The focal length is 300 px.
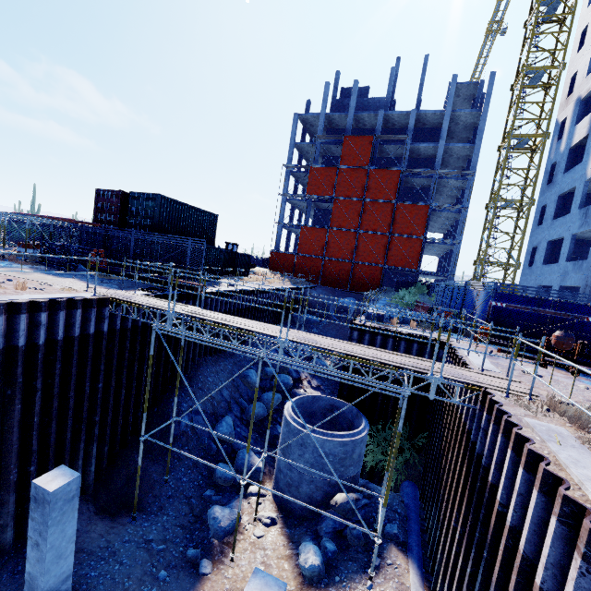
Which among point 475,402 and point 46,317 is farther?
point 46,317

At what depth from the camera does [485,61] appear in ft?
190

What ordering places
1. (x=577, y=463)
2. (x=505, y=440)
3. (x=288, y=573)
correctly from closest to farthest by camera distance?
1. (x=577, y=463)
2. (x=505, y=440)
3. (x=288, y=573)

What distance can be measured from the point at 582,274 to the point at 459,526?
22.4 meters

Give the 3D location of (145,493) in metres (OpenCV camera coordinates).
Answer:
(-5.89, 7.77, 11.59)

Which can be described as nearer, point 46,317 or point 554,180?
point 46,317

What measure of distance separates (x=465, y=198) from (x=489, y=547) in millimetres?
38852

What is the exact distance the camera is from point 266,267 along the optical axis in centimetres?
5062

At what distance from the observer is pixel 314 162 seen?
4184cm

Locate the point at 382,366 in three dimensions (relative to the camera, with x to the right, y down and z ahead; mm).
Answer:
(2209, 1788, 7480)

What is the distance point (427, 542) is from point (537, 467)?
7166mm

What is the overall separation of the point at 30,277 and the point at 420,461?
58.2 feet

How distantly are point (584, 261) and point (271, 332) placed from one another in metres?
24.2

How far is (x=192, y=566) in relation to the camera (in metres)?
9.13

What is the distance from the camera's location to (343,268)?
1543 inches

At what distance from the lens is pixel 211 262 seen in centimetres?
2183

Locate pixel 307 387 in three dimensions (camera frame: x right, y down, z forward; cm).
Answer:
(79, 628, 2020)

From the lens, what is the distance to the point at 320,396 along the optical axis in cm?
1343

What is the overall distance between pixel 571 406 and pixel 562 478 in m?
3.03

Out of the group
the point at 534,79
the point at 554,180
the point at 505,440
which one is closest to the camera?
the point at 505,440

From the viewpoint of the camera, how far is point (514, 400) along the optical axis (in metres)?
6.32

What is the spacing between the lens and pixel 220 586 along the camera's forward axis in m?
8.57

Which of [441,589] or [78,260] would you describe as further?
[78,260]
